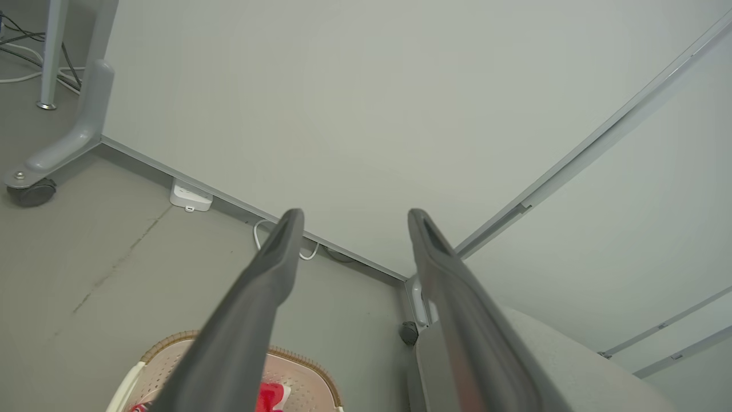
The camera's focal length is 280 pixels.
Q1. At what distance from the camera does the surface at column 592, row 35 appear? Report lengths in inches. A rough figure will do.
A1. 22 in

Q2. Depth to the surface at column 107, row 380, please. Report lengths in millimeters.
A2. 396 mm

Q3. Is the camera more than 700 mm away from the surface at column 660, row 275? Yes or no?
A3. yes

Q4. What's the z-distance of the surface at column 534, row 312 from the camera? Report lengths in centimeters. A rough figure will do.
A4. 111 cm

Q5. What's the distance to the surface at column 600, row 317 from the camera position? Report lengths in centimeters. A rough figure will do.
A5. 117 cm

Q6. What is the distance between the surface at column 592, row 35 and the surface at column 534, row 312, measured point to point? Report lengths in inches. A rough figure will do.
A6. 39 in

